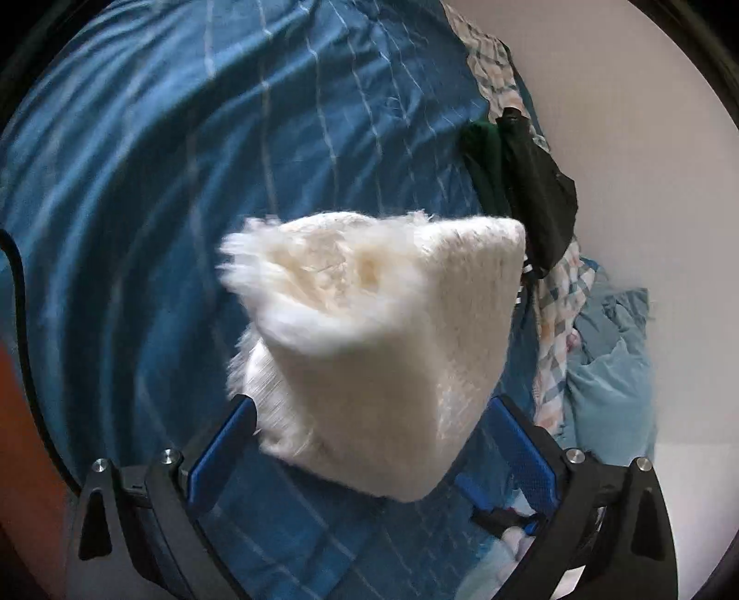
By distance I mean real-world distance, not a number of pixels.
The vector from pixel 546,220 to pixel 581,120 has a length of 83.0 cm.
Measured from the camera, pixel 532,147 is 38.4 cm away.
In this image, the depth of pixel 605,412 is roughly 59.1 cm.
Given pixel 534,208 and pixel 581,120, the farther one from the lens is pixel 581,120.
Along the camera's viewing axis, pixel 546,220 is 41.3 cm out.
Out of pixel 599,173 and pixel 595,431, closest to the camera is pixel 595,431.
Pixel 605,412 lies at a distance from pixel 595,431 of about 6.3 cm.
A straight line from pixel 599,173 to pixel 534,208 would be 78.1 cm long.
